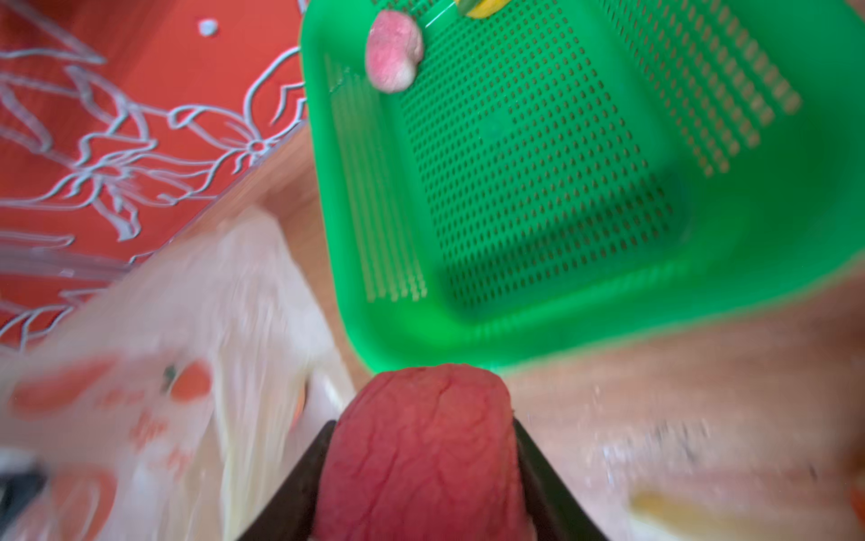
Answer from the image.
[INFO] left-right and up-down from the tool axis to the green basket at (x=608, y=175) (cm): 13.6 to the right and 4.2 up
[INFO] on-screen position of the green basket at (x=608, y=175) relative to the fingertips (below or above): above
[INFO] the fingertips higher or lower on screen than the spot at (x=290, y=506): higher
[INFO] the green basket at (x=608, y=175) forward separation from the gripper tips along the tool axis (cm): 16.7
